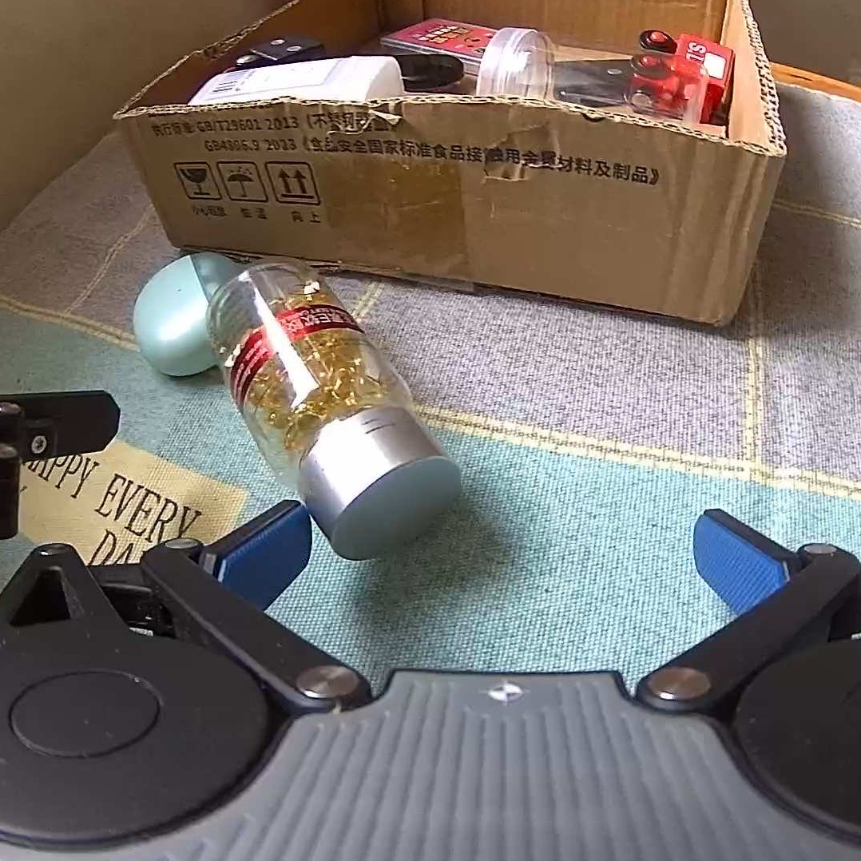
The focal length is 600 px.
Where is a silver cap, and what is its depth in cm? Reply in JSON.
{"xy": [377, 479], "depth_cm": 13.2}
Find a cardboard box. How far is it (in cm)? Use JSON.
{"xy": [459, 200], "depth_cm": 18.9}
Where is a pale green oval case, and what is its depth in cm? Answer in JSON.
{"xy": [175, 316], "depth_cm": 19.4}
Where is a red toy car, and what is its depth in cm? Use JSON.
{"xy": [681, 73], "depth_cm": 25.6}
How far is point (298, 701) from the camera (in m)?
0.054
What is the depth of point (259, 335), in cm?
15.6
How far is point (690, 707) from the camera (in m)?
0.053
